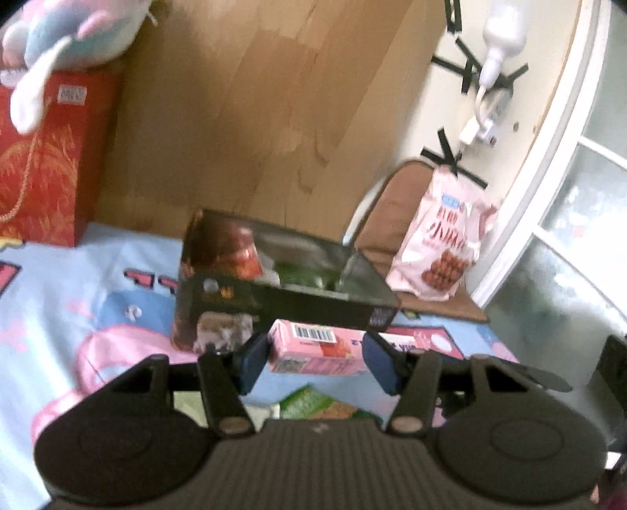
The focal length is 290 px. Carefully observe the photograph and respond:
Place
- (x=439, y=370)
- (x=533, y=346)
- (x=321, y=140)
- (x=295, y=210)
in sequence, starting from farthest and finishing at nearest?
1. (x=533, y=346)
2. (x=295, y=210)
3. (x=321, y=140)
4. (x=439, y=370)

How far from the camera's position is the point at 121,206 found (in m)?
0.34

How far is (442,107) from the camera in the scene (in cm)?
42.7

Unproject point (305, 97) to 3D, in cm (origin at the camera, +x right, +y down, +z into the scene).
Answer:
(-2.1, -23.1, 34.2)

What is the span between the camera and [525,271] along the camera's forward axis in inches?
23.03

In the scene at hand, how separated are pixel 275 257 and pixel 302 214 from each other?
0.15m

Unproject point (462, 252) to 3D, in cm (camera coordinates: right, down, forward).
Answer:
(25.8, -3.1, 48.7)

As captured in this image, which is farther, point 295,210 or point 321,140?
point 295,210

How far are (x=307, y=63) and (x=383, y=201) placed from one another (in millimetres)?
266

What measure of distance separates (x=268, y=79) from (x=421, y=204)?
1.036 feet

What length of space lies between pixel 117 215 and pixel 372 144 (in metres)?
0.39

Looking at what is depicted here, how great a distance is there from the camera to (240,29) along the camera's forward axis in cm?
26.0

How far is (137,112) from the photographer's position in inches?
10.97

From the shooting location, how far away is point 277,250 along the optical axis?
1.088 ft

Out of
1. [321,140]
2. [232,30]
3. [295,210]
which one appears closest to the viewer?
[232,30]

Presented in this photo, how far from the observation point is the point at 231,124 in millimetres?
337

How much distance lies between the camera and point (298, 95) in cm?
33.7

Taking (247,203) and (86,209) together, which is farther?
(247,203)

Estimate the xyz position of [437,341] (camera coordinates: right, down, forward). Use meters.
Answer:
(0.178, 0.110, 0.413)

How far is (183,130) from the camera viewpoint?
1.046ft

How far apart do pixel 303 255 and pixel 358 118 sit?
219mm

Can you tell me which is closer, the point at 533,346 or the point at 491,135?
the point at 491,135

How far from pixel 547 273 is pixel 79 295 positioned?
822 millimetres
